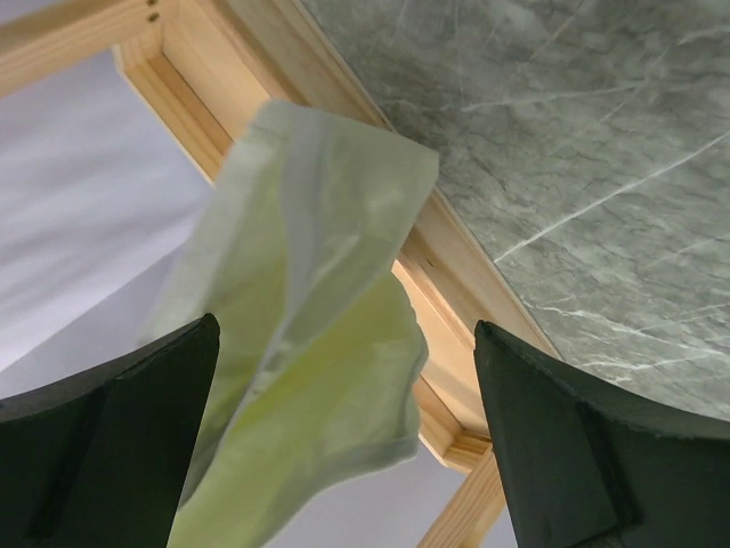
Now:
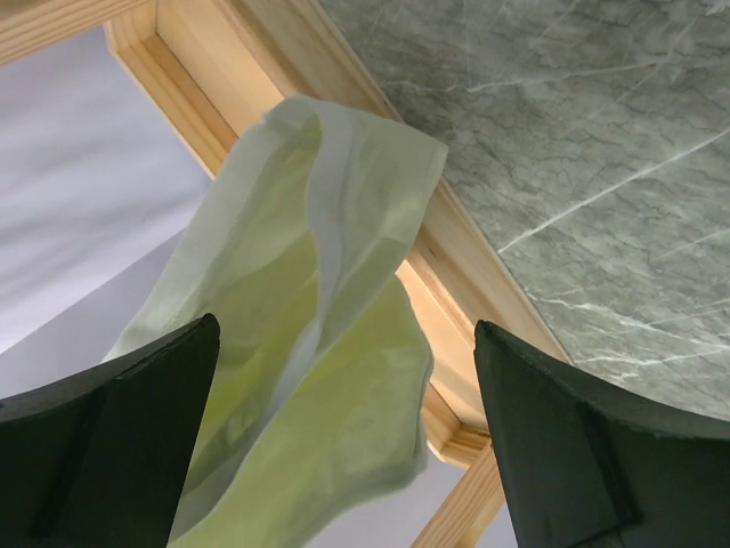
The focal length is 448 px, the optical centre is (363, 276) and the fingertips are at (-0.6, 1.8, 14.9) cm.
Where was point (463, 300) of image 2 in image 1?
[461, 309]
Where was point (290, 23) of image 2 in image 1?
[291, 46]
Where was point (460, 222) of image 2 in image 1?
[456, 233]
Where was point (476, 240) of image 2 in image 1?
[472, 250]
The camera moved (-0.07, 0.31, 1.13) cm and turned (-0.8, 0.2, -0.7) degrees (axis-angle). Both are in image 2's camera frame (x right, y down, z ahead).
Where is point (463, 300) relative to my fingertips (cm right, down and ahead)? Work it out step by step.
Match in image 1: (461, 309)
Lens distortion: small
Corrected for the turn = (461, 309) rotated by (0.8, -0.2, 0.7) degrees = (459, 304)
Shift in x = 459 - 463 = -4 px, too small to triangulate
Depth by eye ≈ 28.5 cm
Right of the camera = (x - centre x) × depth / focal length = (463 - 363) × 28.5 / 448 = 6.4 cm
Down from the camera = (y - centre y) × depth / focal length = (300 - 276) × 28.5 / 448 = 1.5 cm
From the fingertips = (right, down, depth) - fingertips = (6.4, 1.5, 28.5) - (-0.6, 1.8, 14.9) = (7.0, -0.3, 13.6) cm
Would the fingertips close on that exact spot? no
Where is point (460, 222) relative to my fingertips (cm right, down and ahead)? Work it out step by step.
Match in image 1: (456, 233)
Lens distortion: small
Corrected for the turn = (456, 233) rotated by (0.8, -0.2, 0.7) degrees = (455, 228)
Shift in y = 228 - 222 = 6 px, too small to triangulate
Depth by eye ≈ 29.4 cm
Right of the camera = (x - centre x) × depth / focal length = (460 - 363) × 29.4 / 448 = 6.4 cm
Down from the camera = (y - centre y) × depth / focal length = (222 - 276) × 29.4 / 448 = -3.5 cm
From the fingertips = (right, down, depth) - fingertips = (6.4, -3.5, 29.4) - (-0.6, 1.8, 14.9) = (7.0, -5.3, 14.5) cm
Would the fingertips close on that exact spot? no
